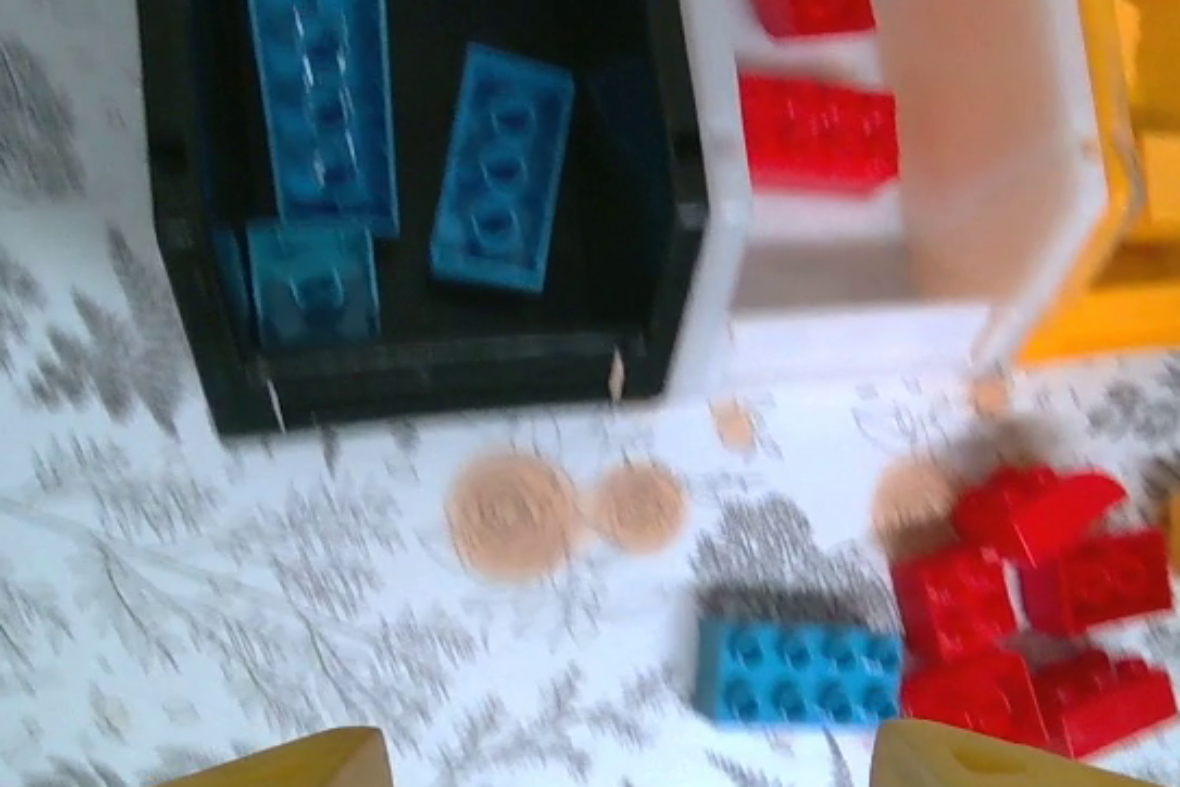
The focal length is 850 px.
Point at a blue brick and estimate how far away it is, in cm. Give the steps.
Location: (494, 216)
Opposite edges: (484, 283), (521, 60)
Apparent span = √((521 - 484)² + (283 - 60)²) = 226 px
Physical span ≈ 6.7 cm
Distance from the camera = focal length · physical span / apparent span = 850 · 6.7 / 226 = 25.2 cm
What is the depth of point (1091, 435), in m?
0.326
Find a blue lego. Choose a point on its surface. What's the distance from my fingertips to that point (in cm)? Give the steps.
Where the fingertips would meet: at (632, 761), depth ≈ 9.4 cm
Blue lego: at (316, 16), depth ≈ 21.3 cm
Ahead = object depth - fingertip depth = 21.3 - 9.4 = 11.9 cm
Right of the fingertips ≈ -7.8 cm
Down from the fingertips ≈ -14.5 cm
Total distance = √(ahead² + right² + down²) = √(11.9² + (-7.8)² + (-14.5)²) = 20.3 cm
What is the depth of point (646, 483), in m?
0.275
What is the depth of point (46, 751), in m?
0.224
